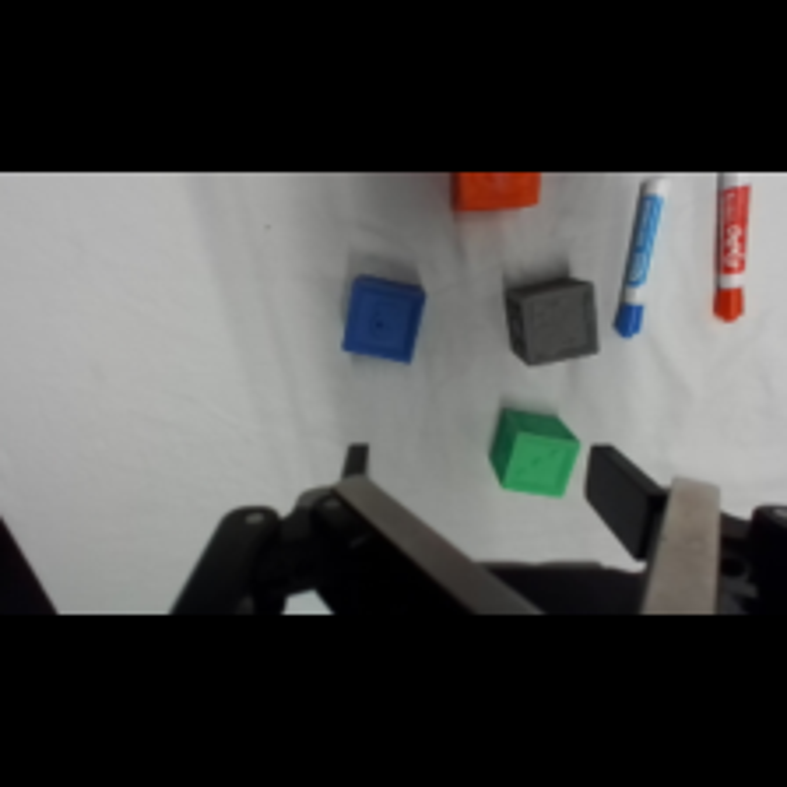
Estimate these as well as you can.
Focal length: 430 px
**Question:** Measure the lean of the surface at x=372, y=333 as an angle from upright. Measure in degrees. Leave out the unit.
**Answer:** 89

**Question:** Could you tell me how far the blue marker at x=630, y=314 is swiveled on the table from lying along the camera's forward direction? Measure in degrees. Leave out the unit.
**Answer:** 1

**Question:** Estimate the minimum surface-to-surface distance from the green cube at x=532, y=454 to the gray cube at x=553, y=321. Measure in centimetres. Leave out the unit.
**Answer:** 6

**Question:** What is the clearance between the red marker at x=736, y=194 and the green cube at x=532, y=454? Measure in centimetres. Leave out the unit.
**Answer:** 16

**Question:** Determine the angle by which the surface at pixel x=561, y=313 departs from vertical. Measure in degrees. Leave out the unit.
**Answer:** 88

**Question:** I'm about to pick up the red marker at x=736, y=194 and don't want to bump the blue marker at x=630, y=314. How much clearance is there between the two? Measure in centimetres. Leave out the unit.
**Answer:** 4

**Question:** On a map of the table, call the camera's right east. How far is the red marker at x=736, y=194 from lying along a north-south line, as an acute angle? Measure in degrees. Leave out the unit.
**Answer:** 11

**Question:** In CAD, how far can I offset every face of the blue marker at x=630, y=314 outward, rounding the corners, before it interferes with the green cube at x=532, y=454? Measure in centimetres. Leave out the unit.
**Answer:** 9

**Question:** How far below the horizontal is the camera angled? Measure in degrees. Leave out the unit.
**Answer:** 72

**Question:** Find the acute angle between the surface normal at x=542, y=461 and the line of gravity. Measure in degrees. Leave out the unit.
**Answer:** 2

